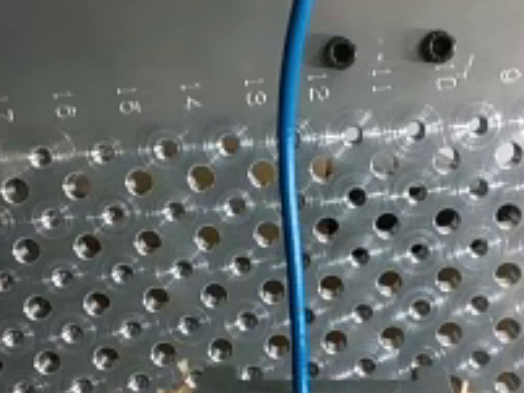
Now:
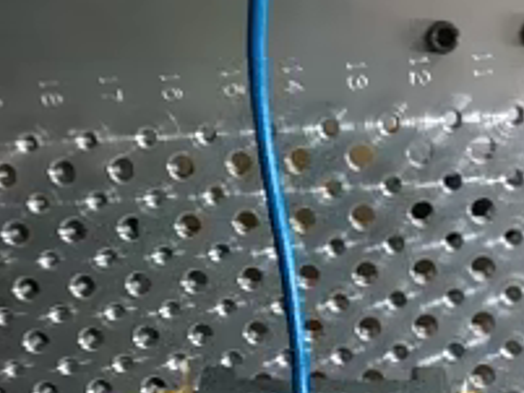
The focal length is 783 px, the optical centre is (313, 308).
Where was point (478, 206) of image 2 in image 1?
[383, 222]
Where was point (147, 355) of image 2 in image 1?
[51, 381]
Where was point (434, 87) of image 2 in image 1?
[333, 102]
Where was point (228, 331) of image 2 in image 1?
[134, 354]
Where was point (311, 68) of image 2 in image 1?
[208, 85]
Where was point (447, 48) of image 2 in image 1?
[344, 63]
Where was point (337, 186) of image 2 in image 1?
[241, 203]
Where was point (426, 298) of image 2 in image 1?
[335, 314]
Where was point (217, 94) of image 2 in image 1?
[112, 112]
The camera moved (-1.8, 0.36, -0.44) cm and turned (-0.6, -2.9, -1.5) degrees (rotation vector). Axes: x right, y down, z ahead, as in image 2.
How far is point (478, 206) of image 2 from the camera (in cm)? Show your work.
Match in image 1: (383, 222)
Lens distortion: small
Without the rotation = (383, 222) rotated by (0.6, 2.9, 1.5) degrees = (426, 216)
Shift in x = 426 - 478 = -52 px
Pixels from centre = 426 - 313 = 113 px
Depth = (focal length * move right - pixels from centre * move ahead) / shift = (783 * (-1.8) - 113 * (-0.44)) / (-52) = (-1409.4 - (-49.72)) / (-52) = -1359.68 / (-52) = 26.1 cm
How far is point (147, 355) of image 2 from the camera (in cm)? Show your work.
Match in image 1: (51, 381)
Lens distortion: small
Without the rotation = (51, 381) rotated by (0.6, 2.9, 1.5) degrees = (93, 365)
Shift in x = 93 - 147 = -54 px
Pixels from centre = 93 - 313 = -220 px
Depth = (focal length * move right - pixels from centre * move ahead) / shift = (783 * (-1.8) - (-220) * (-0.44)) / (-54) = (-1409.4 - 96.8) / (-54) = -1506.2 / (-54) = 27.9 cm
